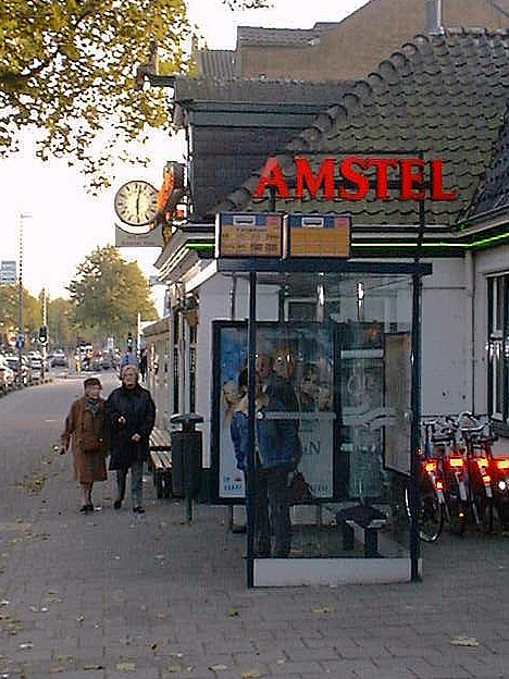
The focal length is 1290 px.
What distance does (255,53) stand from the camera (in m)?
40.5

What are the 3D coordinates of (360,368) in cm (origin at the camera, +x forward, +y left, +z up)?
(1092, -89, -24)

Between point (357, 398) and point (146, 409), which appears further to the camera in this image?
point (146, 409)

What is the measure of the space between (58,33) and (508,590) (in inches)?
542

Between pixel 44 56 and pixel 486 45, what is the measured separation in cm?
740

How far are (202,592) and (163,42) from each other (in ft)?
45.3

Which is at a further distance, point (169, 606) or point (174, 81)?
point (174, 81)

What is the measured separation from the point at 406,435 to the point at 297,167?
591cm

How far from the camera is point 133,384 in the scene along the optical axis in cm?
1563

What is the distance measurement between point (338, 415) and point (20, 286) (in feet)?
172

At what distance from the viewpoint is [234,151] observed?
723 inches

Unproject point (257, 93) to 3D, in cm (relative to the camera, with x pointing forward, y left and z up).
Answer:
(1990, -4, 379)

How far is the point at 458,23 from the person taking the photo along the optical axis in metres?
38.5

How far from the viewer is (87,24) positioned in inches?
853

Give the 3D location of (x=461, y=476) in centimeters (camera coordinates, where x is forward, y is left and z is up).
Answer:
(1278, -204, -134)

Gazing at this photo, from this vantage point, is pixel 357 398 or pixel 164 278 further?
pixel 164 278

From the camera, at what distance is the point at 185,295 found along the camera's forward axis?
19.4m

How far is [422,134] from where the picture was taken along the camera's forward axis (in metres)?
17.1

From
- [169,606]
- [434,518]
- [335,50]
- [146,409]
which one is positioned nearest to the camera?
[169,606]

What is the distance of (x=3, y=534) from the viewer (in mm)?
13655

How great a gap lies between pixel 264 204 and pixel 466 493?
5275 mm

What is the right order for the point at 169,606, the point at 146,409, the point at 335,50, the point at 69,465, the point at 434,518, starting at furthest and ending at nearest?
the point at 335,50 → the point at 69,465 → the point at 146,409 → the point at 434,518 → the point at 169,606

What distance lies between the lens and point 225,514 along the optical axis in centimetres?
1485
